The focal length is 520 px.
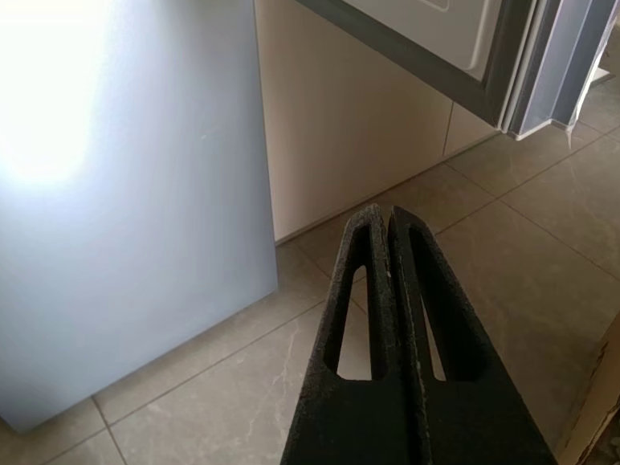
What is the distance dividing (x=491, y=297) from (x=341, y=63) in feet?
2.153

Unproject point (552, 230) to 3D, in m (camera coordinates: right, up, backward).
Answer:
(0.668, 0.008, -1.405)

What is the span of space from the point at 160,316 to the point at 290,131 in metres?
0.459

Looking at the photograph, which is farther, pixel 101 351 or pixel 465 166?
pixel 465 166

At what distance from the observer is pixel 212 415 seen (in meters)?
1.073

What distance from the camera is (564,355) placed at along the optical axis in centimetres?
114.0

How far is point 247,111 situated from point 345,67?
0.949 ft

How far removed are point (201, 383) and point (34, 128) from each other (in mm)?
622

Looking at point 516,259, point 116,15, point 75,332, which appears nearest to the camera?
point 116,15

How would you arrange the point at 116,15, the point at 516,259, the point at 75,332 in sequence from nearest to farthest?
1. the point at 116,15
2. the point at 75,332
3. the point at 516,259

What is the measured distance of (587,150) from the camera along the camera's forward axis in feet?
5.379

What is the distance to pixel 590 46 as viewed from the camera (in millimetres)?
341

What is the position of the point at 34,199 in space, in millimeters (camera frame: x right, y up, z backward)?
(-392, 48, -778)

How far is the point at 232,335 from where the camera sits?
1204 millimetres

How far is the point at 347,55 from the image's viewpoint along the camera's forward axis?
1068mm

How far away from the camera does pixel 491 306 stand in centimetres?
123.8

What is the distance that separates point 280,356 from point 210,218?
364 mm

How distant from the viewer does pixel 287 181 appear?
1190 mm

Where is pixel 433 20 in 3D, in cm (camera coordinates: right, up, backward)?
(9.5, 16.2, -39.7)

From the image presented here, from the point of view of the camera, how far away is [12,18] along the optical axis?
63.6cm

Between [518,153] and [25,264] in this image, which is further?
[518,153]

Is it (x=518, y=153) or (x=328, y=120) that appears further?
(x=518, y=153)

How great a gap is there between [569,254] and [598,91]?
2.886 ft
